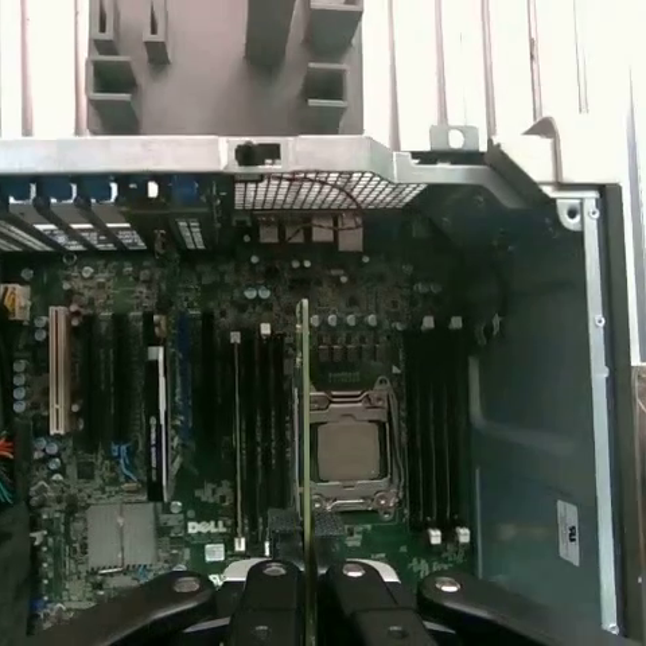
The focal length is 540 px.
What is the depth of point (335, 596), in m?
0.109
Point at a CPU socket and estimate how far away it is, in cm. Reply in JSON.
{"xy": [357, 467], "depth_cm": 37.3}
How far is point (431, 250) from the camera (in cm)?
39.3
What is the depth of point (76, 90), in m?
0.396
